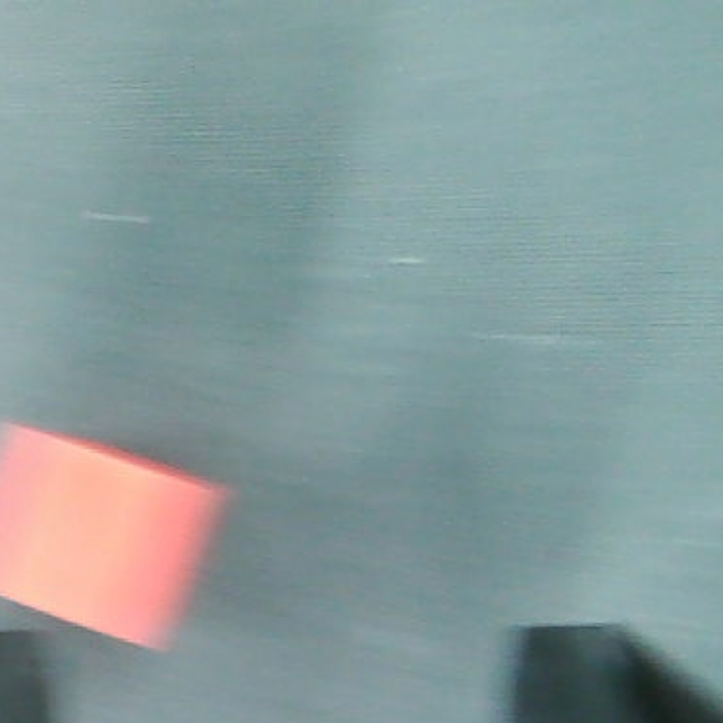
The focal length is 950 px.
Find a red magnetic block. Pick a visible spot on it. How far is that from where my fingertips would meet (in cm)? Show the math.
Where the fingertips would meet: at (271, 668), depth ≈ 12.0 cm
Red magnetic block: at (85, 531), depth ≈ 19.4 cm
Forward = object depth − fingertip depth = 19.4 − 12.0 = 7.4 cm
Right of the fingertips ≈ -3.8 cm
Down from the fingertips ≈ -1.0 cm
Distance = √(forward² + right² + down²) = √(7.4² + (-3.8)² + (-1.0)²) = 8.4 cm
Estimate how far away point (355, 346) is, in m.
0.223
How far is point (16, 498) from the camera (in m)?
0.224
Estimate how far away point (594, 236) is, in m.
0.220
